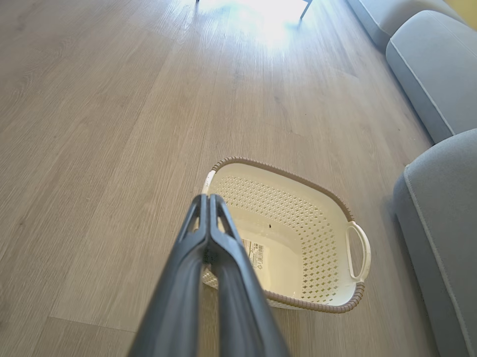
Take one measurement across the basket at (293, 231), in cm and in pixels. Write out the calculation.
Actual span ≈ 28.5 cm
Endpoints: (251, 160), (343, 312)
Apparent span = sqrt((343 - 251)^2 + (312 - 160)^2) = 178 px
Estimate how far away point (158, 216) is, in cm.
52.3
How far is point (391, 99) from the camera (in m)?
1.20
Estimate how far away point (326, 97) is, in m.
1.02
